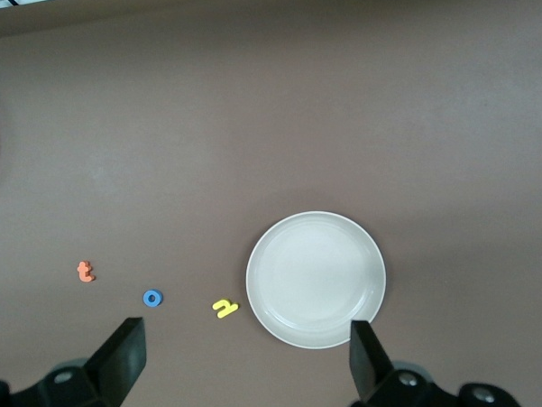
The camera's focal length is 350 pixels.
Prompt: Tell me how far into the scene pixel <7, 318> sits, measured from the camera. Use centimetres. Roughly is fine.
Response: Looks like 53 centimetres.

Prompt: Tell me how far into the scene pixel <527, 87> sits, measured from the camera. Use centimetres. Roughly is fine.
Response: Looks like 50 centimetres.

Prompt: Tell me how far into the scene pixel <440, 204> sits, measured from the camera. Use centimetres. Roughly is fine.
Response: Looks like 51 centimetres.

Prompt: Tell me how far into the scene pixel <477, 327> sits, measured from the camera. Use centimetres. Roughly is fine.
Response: Looks like 52 centimetres.

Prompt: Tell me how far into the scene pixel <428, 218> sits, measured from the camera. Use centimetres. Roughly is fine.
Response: Looks like 51 centimetres.

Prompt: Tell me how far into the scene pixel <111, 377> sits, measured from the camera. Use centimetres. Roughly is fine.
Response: Looks like 12 centimetres.

